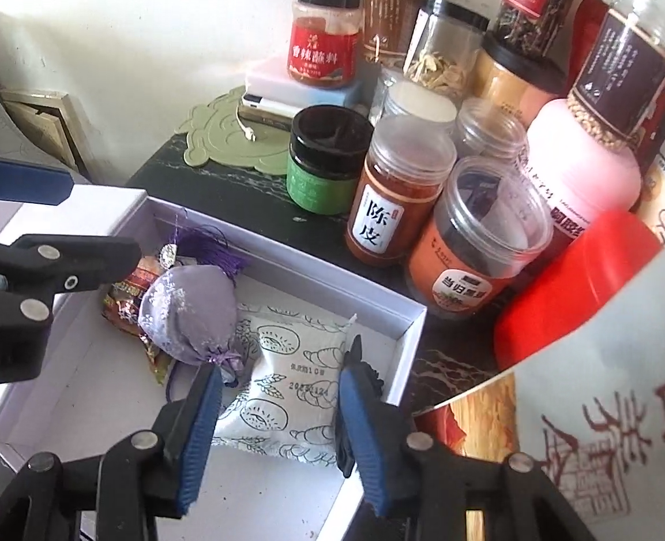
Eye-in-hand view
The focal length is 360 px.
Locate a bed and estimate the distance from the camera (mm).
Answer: I can't spot any bed.
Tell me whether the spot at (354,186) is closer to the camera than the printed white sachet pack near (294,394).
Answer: No
